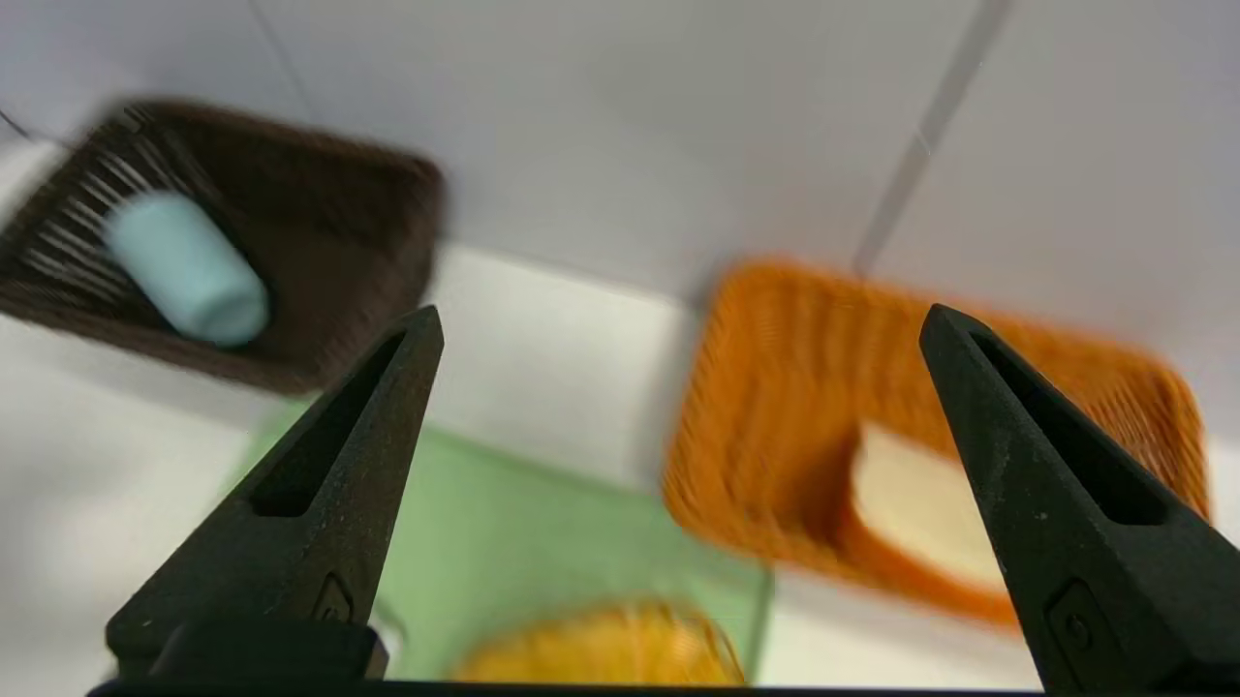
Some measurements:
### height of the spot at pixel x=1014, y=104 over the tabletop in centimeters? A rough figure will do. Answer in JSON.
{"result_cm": 24}

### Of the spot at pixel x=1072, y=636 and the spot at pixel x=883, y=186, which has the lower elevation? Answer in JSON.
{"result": "spot at pixel x=883, y=186"}

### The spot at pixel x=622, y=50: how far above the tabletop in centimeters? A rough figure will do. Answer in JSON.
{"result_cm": 23}

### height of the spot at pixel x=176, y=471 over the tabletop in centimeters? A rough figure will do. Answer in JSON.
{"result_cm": 0}

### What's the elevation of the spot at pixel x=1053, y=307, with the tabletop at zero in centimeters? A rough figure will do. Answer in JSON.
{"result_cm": 10}

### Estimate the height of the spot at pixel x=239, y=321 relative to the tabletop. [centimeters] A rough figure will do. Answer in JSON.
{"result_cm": 4}

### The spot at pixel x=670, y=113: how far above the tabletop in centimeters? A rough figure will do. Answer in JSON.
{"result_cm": 19}

